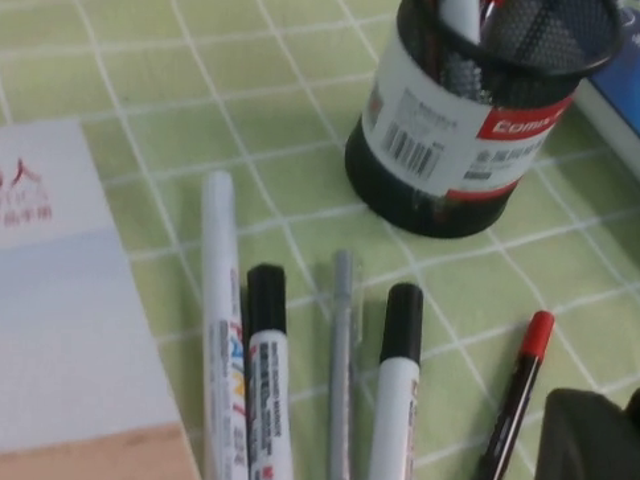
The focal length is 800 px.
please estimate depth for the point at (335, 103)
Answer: ~41.4 centimetres
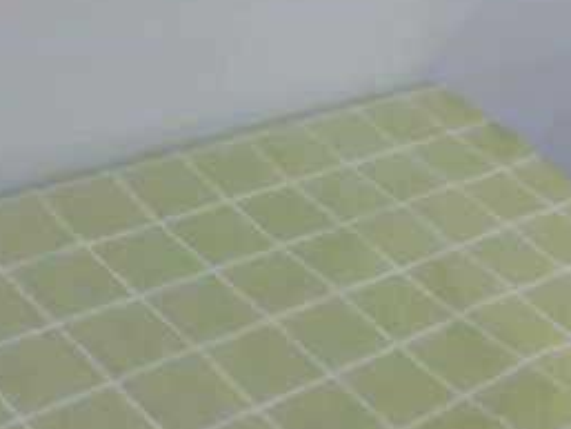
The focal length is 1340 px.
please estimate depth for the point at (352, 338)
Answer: ~62.2 centimetres
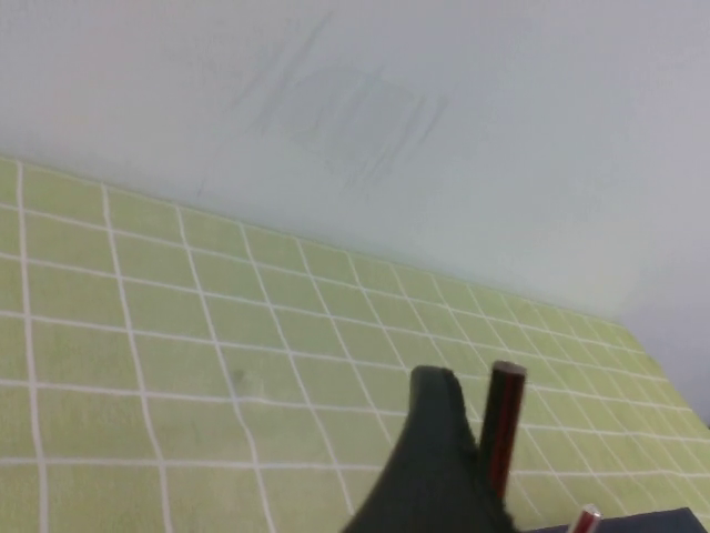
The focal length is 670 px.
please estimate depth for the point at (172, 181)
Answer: ~45.6 centimetres
